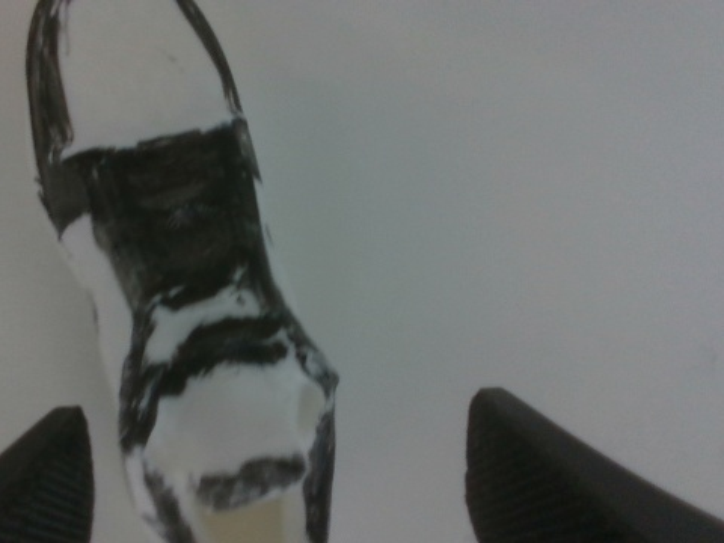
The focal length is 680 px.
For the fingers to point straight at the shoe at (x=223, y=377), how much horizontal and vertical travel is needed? 13 mm left, then 3 mm up
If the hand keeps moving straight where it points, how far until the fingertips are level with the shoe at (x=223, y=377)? 15 mm
